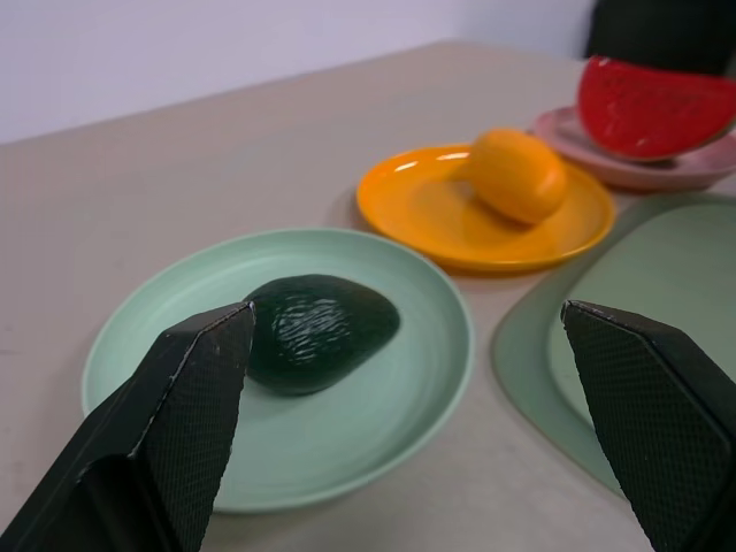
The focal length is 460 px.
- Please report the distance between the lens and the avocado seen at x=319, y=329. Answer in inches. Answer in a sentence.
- From where the picture was taken, the avocado seen at x=319, y=329 is about 7.8in away.
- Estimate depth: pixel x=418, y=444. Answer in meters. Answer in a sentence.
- From the viewpoint of this photo, pixel x=418, y=444 is 0.167m away.
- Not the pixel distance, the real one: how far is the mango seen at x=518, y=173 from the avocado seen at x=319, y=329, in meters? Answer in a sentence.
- The actual distance between the mango seen at x=518, y=173 and the avocado seen at x=319, y=329 is close to 0.189m.
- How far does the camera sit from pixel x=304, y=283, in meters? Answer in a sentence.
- Measured from the camera, pixel x=304, y=283 is 0.216m away.
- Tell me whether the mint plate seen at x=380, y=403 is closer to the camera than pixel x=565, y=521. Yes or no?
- no
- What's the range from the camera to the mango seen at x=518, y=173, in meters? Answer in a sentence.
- From the viewpoint of this photo, the mango seen at x=518, y=173 is 0.306m away.
